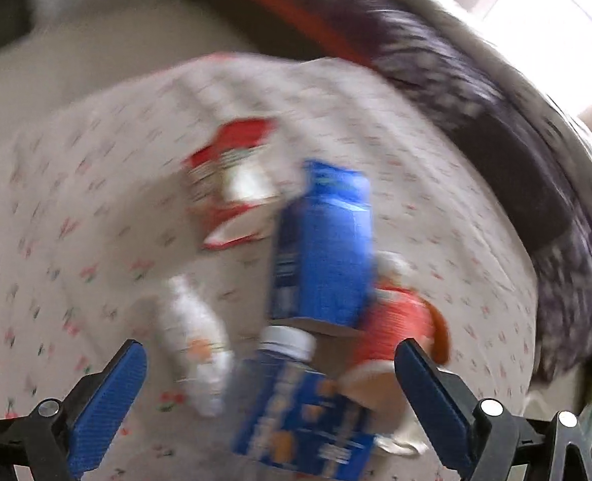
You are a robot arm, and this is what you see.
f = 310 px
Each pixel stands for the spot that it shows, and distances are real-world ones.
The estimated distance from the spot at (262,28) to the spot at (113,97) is 69.9 centimetres.
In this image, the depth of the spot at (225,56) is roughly 38.3 centimetres.
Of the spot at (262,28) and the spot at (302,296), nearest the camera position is the spot at (302,296).
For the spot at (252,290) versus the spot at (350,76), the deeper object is the spot at (350,76).
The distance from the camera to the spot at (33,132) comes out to 22.1 centimetres.
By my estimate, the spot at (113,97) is 27.5 centimetres from the camera.
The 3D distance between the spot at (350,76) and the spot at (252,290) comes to 38.3 centimetres.
